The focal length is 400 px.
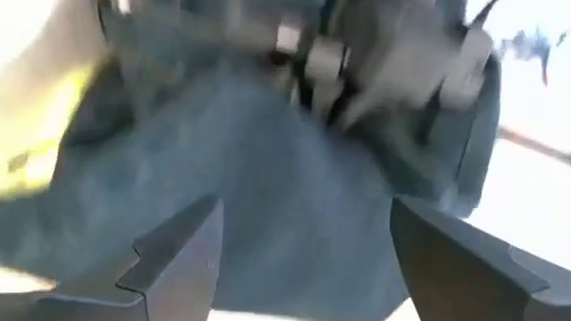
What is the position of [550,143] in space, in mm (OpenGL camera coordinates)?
(428, 29, -654)

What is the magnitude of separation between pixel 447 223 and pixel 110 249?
0.21 meters

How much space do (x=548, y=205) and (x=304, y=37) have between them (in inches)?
20.26

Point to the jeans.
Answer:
[286, 206]

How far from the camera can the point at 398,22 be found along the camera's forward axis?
192 millimetres

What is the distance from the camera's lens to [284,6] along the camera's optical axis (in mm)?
228

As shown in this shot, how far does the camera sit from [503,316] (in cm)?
6.5

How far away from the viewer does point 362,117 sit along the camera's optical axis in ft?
0.87

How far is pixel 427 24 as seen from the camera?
194mm

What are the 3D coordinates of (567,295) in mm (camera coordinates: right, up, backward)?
(41, -20, -59)

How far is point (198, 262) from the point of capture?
0.263 ft

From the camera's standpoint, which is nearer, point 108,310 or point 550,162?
point 108,310

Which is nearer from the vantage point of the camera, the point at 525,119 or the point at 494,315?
the point at 494,315

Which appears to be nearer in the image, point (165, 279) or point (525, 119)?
point (165, 279)

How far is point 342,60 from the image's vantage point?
222 mm

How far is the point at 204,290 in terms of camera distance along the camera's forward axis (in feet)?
0.28

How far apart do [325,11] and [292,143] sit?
0.298ft
